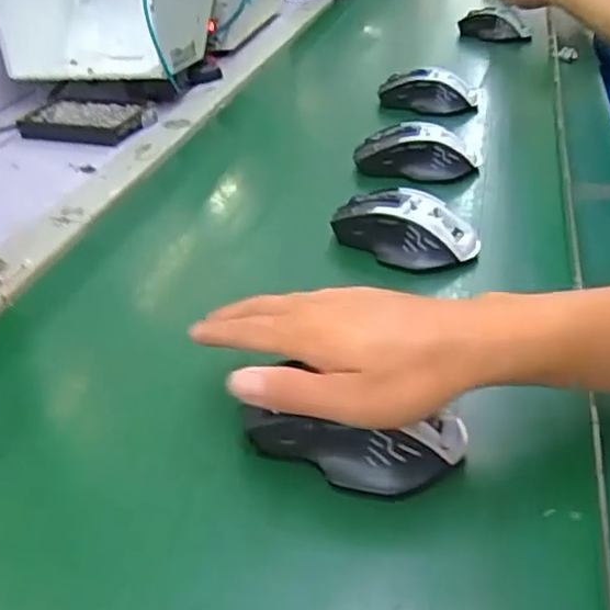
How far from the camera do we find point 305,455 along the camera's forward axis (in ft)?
1.137

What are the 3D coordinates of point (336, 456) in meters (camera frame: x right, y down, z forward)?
(0.016, 0.076, 0.337)

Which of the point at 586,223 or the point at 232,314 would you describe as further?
the point at 586,223

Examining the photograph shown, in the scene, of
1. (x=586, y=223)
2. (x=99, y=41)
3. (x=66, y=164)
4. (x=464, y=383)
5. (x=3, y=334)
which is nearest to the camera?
(x=464, y=383)

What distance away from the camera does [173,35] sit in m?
0.816

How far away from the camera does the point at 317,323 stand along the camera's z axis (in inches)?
12.85

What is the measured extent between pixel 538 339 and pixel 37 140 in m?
0.639

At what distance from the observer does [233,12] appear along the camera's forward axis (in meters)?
1.001

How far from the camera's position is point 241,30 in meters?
1.046

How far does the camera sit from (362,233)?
52.1 cm

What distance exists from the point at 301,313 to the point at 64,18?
787 mm

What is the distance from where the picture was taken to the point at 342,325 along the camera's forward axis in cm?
31.7

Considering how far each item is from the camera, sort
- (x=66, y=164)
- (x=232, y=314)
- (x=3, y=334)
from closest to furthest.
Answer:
(x=232, y=314), (x=3, y=334), (x=66, y=164)

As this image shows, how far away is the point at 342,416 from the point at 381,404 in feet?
0.062

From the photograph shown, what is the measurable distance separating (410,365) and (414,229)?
216mm

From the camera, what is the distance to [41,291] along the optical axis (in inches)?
22.24

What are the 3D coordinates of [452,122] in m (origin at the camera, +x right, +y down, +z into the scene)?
(0.167, -0.207, 0.770)

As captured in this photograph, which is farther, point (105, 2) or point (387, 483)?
point (105, 2)

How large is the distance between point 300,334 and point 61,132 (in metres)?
0.560

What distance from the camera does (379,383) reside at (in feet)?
0.990

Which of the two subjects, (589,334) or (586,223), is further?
(586,223)

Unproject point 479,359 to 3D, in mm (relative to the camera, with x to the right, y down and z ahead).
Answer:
(78, 24, 304)

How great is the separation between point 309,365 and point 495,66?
821 mm
